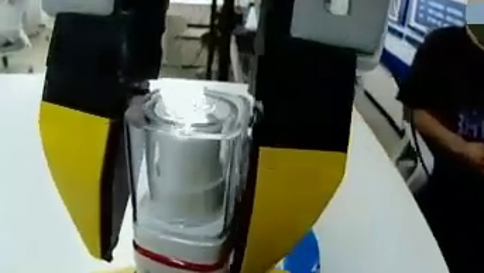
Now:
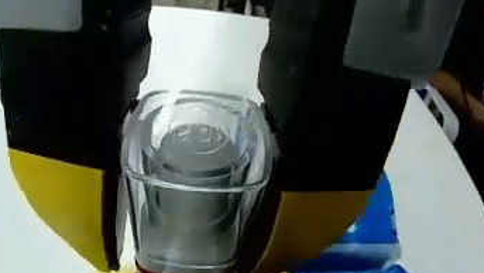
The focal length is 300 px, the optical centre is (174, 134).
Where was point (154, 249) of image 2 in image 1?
moved
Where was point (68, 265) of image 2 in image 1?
out of view
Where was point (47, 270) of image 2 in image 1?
out of view
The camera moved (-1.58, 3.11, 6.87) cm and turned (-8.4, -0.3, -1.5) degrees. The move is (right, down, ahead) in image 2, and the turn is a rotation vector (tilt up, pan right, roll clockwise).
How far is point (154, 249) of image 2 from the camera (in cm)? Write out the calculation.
Match in image 1: it moved, so can't triangulate
Estimated depth ≈ 7.0 cm
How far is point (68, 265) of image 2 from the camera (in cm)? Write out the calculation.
Match in image 1: out of view, so can't triangulate
Estimated depth ≈ 16.8 cm
